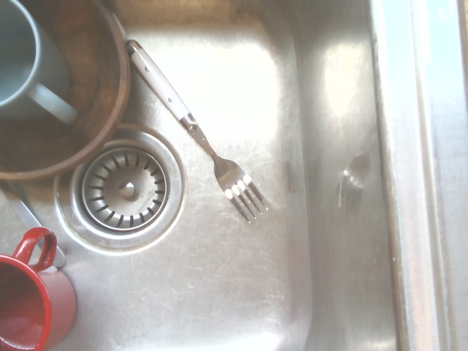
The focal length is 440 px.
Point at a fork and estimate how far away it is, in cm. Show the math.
Pixel: (236, 183)
Opposite edges: (137, 41), (255, 212)
Span in pixels = √((255 − 137)² + (212 − 41)²) = 208 px
Actual span ≈ 19.1 cm
Depth = focal length × actual span / span in pixels = 440 × 19.1 / 208 = 40.4 cm
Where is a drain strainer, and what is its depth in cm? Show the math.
Pixel: (124, 190)
Opposite edges: (82, 195), (166, 183)
Span in pixels = √((166 − 82)² + (195 − 183)²) = 85 px
Actual span ≈ 7.9 cm
Depth = focal length × actual span / span in pixels = 440 × 7.9 / 85 = 40.9 cm
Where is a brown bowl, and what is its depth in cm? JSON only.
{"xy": [42, 148], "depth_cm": 40.2}
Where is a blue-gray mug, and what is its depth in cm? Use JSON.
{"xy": [34, 74], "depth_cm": 32.1}
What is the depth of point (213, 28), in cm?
41.5
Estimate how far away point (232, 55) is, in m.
0.41
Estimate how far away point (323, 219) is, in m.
0.36
